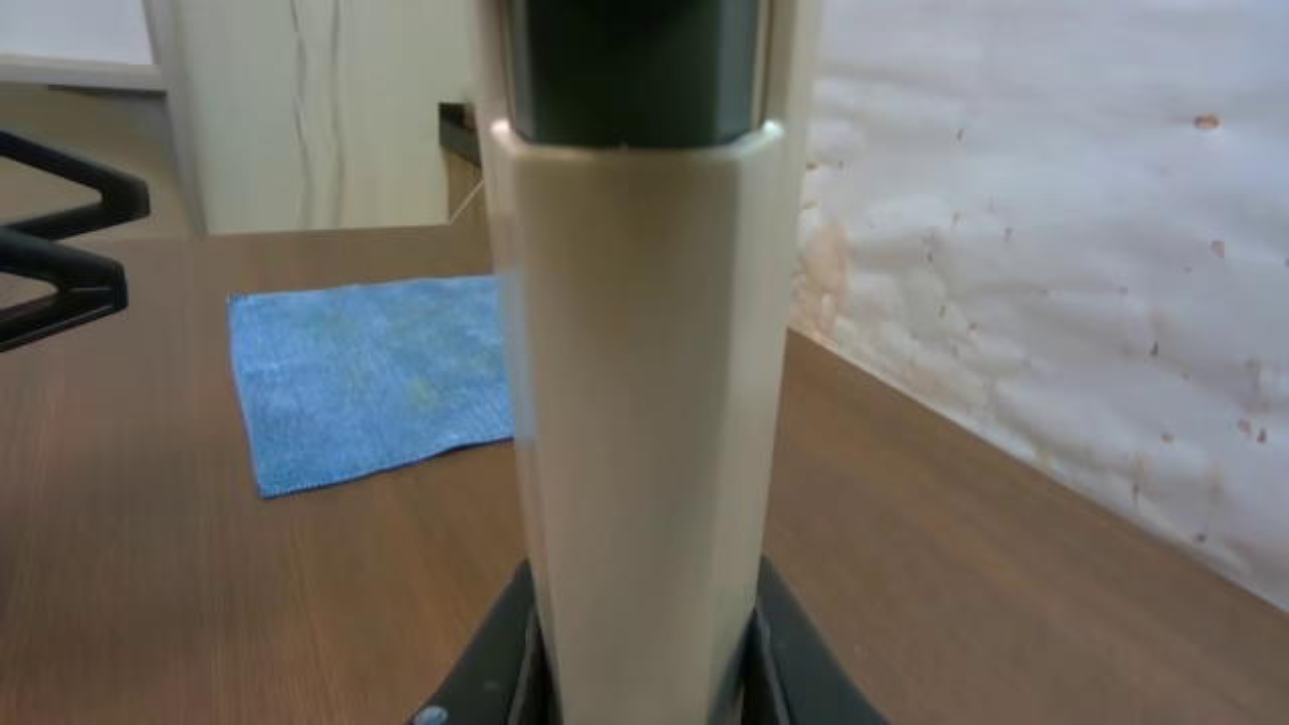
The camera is 25.7 centimetres above the work surface.
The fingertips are 18.5 centimetres off the work surface.
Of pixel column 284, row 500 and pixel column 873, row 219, pixel column 284, row 500 is lower.
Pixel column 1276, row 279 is 17.3 centimetres above the work surface.
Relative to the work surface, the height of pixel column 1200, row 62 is 27.8 centimetres.
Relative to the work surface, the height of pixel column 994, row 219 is 16.0 centimetres.
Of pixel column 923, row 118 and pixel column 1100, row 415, pixel column 1100, row 415 is lower.
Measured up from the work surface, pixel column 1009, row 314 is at 9.8 centimetres.
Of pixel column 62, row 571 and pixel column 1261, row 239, pixel column 1261, row 239 is higher.
